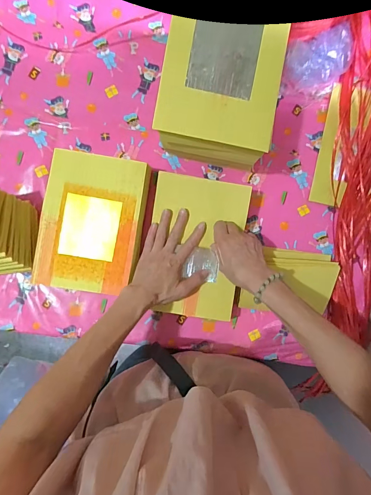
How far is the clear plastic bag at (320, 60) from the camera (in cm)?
57.3
